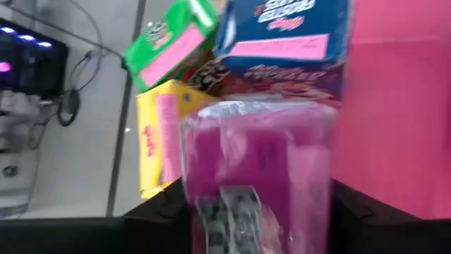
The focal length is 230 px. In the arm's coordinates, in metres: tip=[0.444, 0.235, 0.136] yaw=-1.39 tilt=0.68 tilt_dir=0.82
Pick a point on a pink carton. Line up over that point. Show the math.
Pink carton: pixel (257, 159)
Where the gripper would land: (248, 169)
Offset right in the image ~ 0.019 m
Offset up in the image ~ 0.003 m
Image right, in the arm's axes = (cos(yaw), sin(yaw)) = (cos(-1.39), sin(-1.39)) = (0.180, -0.984)
Image up, in the arm's axes = (-sin(yaw), cos(yaw)) = (0.984, 0.180)
Move = offset right * image right + offset up * image up = 0.019 * (0.180, -0.984) + 0.003 * (0.984, 0.180) = (0.006, -0.018) m
Target = tip + move = (0.444, 0.235) + (0.006, -0.018) = (0.450, 0.217) m
Distance to move = sqrt(0.006**2 + (-0.018)**2) = 0.019 m
Lined up before moving (within 0.02 m)? 0.019 < 0.02, so yes
